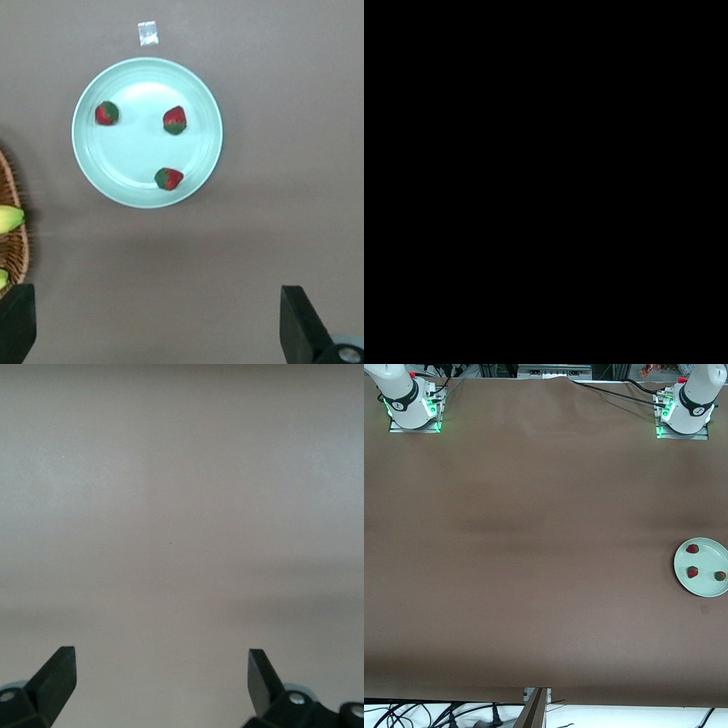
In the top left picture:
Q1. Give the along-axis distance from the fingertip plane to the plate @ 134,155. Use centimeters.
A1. 40 cm

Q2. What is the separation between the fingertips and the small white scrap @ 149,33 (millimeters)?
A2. 442 mm

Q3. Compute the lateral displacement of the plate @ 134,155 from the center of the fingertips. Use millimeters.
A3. left 60 mm

